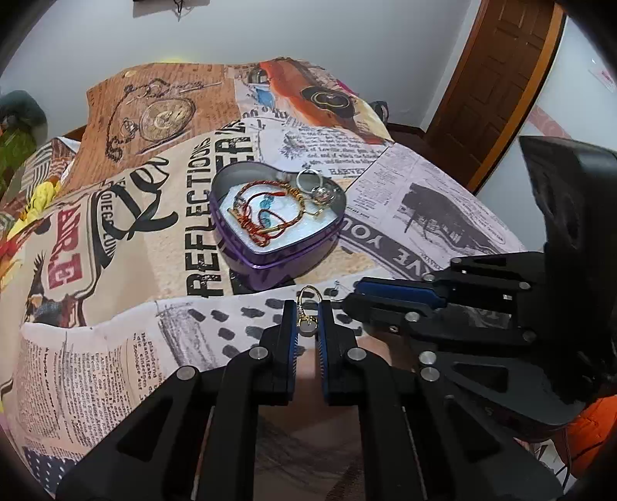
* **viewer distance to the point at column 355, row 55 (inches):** 45.5
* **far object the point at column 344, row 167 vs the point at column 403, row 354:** point at column 344, row 167
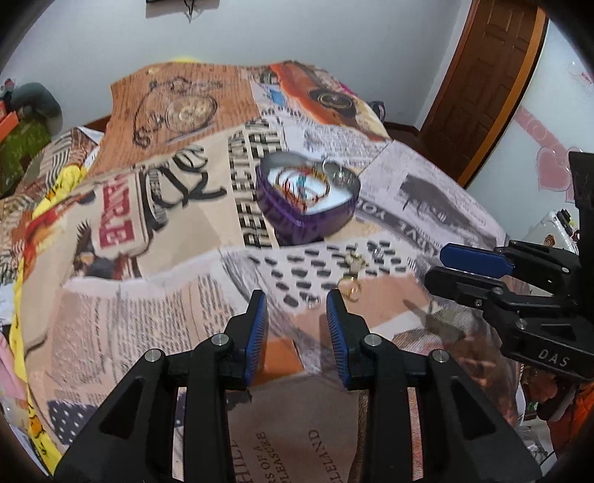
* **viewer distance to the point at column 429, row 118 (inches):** 66.5
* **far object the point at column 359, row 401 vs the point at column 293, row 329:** point at column 293, row 329
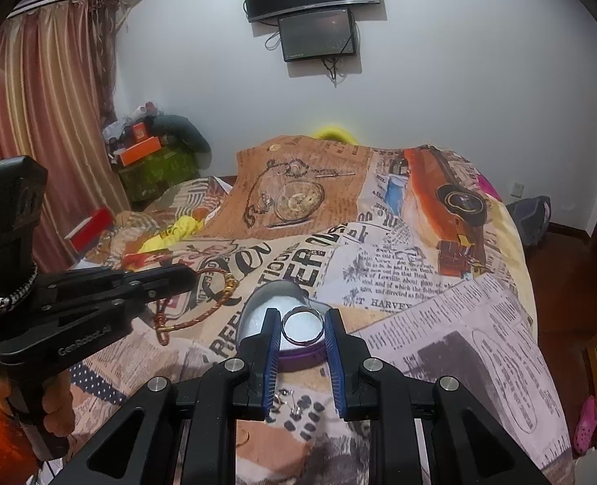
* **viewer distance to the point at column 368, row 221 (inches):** 18.1
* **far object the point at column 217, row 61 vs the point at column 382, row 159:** point at column 217, row 61
